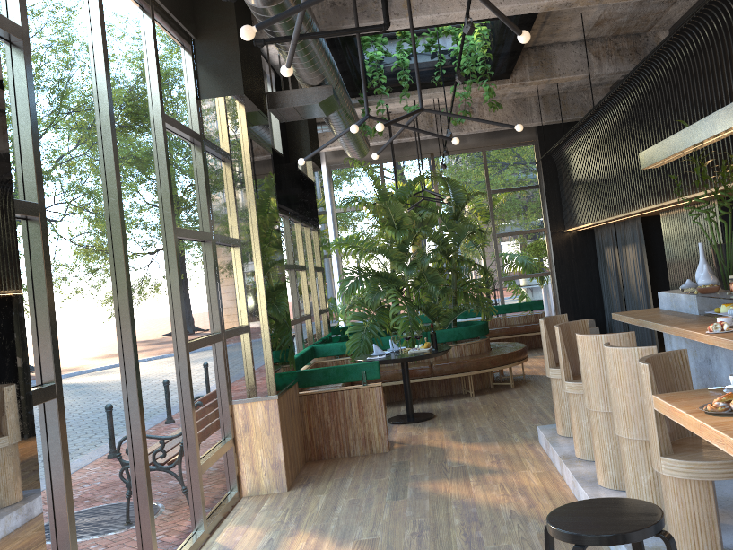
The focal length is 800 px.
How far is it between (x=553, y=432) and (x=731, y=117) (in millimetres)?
3100

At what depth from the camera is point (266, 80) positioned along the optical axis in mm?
9933

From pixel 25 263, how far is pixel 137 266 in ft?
4.54

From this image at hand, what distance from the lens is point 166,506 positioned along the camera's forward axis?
509cm

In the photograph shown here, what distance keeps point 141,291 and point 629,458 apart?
303cm

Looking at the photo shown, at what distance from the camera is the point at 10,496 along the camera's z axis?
2.50 metres

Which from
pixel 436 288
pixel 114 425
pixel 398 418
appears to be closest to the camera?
pixel 114 425

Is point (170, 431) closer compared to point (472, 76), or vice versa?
point (170, 431)

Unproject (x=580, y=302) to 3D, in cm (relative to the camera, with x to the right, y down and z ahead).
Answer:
(390, 51, 1431)

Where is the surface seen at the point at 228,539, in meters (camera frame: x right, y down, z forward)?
(-0.92, 1.78, 5.56)

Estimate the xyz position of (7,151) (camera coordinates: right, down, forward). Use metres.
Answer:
(-1.18, -0.41, 2.68)

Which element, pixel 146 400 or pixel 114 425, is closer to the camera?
pixel 114 425

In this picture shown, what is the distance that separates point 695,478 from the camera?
331 cm

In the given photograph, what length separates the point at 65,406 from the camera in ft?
12.8

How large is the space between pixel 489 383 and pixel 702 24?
5.58 meters

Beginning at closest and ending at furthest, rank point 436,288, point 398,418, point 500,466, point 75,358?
point 75,358 → point 500,466 → point 398,418 → point 436,288

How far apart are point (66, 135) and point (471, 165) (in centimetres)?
1113

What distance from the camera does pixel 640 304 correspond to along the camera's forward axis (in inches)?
457

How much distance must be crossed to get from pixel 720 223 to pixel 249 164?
196 inches

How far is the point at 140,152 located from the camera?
17.3 ft

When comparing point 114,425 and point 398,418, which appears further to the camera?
point 398,418

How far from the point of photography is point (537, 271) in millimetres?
14589

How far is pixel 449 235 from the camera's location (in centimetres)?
1111
